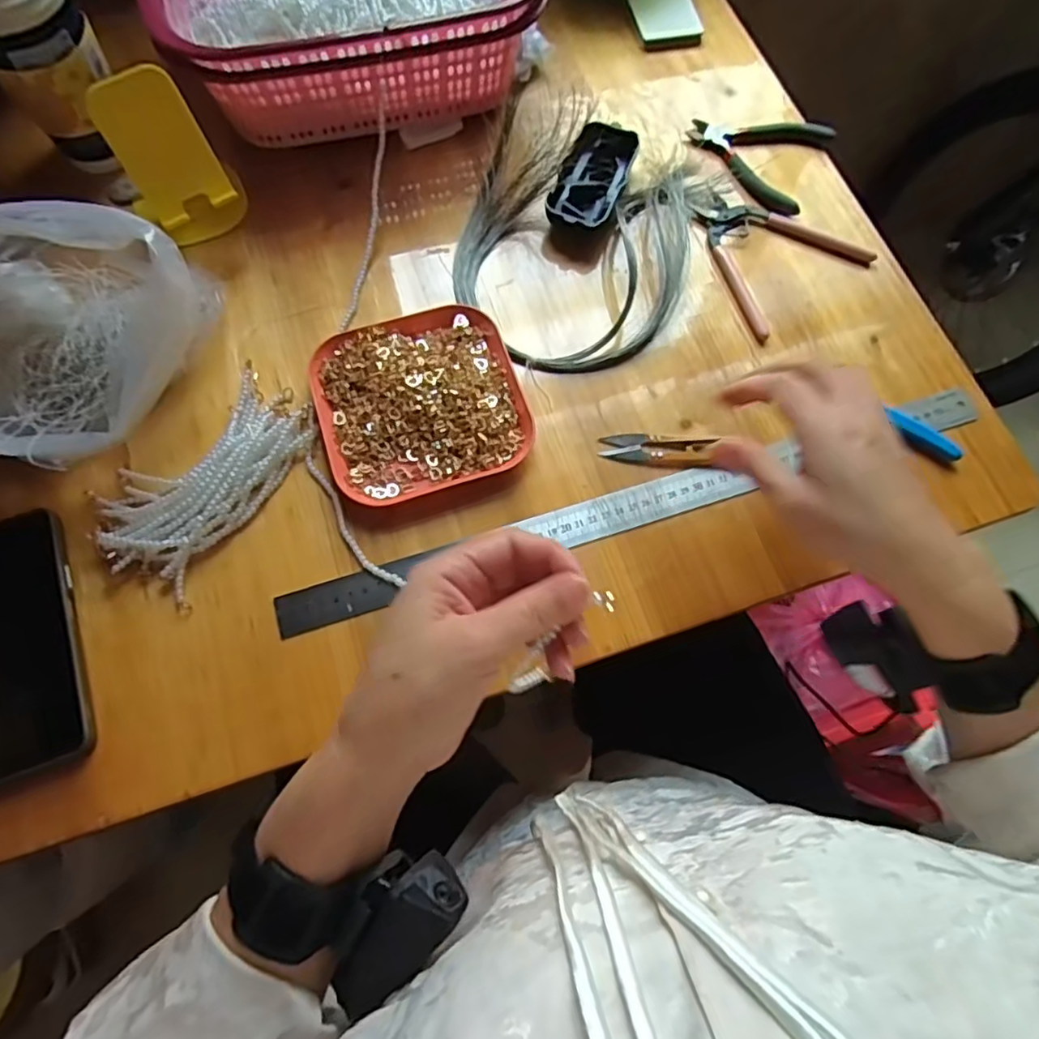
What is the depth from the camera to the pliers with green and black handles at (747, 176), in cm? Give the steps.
Edges: (687, 135), (836, 135)
True size across the view ≈ 13.2 cm
Apparent size = 836 − 687 = 149 px
Focal length ≈ 630 px
Depth = focal length × true size ÷ apparent size = 630 × 13.2 ÷ 149 = 55.8 cm
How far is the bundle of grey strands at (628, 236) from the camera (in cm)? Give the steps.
Edges: (676, 152), (581, 374)
True size across the view ≈ 19.1 cm
Apparent size = √((676 − 581)² + (374 − 152)²) = 241 px
Depth = focal length × true size ÷ apparent size = 630 × 19.1 ÷ 241 = 49.9 cm
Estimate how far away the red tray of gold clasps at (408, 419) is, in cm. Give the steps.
Edges: (320, 436), (518, 380)
True size across the view ≈ 14.8 cm
Apparent size = √((518 − 320)² + (436 − 380)²) = 206 px
Depth = focal length × true size ÷ apparent size = 630 × 14.8 ÷ 206 = 45.3 cm
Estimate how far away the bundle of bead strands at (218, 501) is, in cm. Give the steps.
Edges: (261, 393), (110, 574)
True size across the view ≈ 16.1 cm
Apparent size = √((261 − 110)² + (574 − 393)²) = 236 px
Depth = focal length × true size ÷ apparent size = 630 × 16.1 ÷ 236 = 43.0 cm
